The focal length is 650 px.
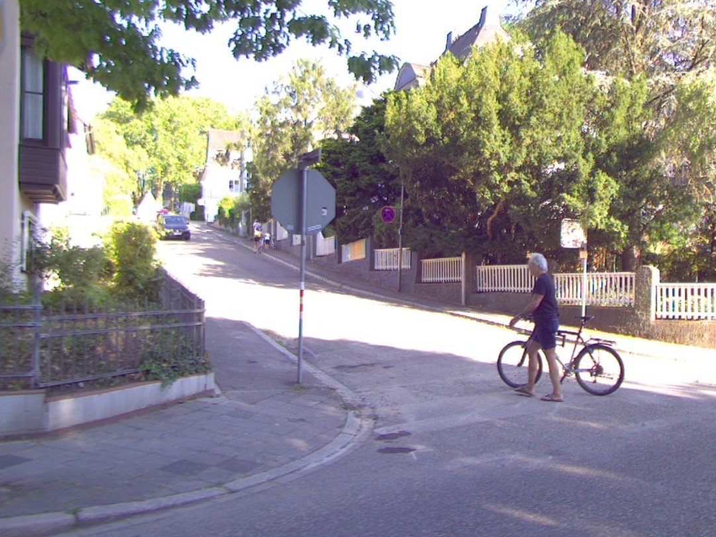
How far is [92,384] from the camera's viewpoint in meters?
6.67

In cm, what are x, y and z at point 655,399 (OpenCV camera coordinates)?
(371, 158, 777)

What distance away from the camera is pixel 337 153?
2780 cm

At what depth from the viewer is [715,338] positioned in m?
14.3

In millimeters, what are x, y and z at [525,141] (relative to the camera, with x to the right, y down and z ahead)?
(4549, -3312, 17314)

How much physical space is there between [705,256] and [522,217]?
10332mm

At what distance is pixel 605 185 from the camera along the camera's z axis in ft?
50.4

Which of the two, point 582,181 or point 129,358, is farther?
point 582,181

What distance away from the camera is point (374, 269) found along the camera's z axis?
2620 cm

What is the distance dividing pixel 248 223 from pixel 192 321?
40973 mm

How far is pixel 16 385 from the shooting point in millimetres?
5987

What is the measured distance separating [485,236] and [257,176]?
27263mm

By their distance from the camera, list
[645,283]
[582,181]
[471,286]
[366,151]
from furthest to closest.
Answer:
1. [366,151]
2. [471,286]
3. [582,181]
4. [645,283]

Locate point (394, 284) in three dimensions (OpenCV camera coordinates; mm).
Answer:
(1408, 577, 24326)

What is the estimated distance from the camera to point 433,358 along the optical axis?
10.8 meters

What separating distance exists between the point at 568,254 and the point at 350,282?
9.11 meters

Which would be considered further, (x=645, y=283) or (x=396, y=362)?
(x=645, y=283)

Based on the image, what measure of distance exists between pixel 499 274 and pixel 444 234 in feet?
7.40

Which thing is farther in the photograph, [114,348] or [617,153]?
[617,153]

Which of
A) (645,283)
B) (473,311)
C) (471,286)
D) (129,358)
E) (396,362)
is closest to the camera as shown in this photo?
(129,358)

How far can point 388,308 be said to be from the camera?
17630 mm

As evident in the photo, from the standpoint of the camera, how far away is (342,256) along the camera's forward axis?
96.4 ft

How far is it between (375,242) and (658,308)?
13510 millimetres
